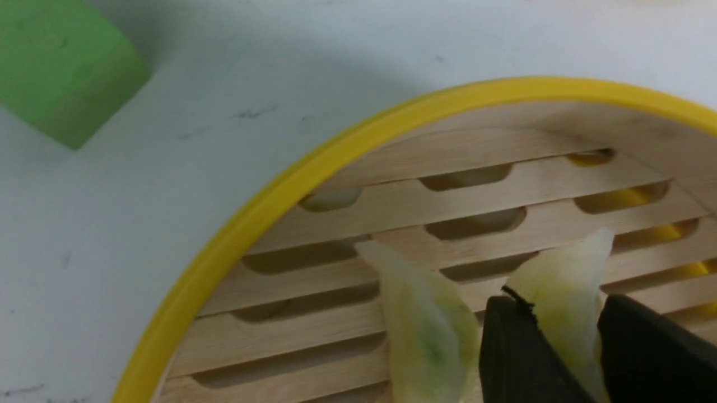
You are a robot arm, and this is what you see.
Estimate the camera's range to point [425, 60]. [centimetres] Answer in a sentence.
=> Its depth is about 19.4 cm.
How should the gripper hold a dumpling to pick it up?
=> Gently, without squashing it.
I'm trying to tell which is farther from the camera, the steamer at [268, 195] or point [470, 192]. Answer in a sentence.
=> Point [470, 192] is farther.
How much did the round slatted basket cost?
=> Can't tell from the photo.
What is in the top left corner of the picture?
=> It is a bright green block-shaped object.
